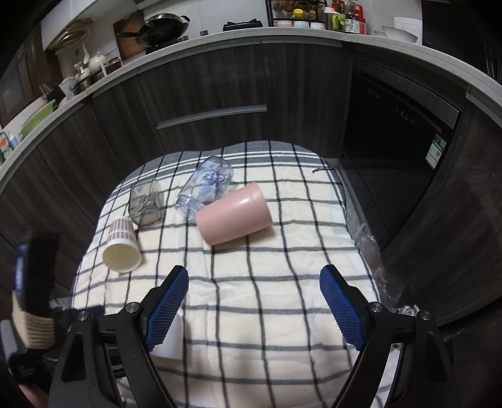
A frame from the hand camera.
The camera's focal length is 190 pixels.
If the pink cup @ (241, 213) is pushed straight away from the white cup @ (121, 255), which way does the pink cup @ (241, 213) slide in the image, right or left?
right
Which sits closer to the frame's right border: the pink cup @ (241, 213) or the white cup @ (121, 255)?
the pink cup
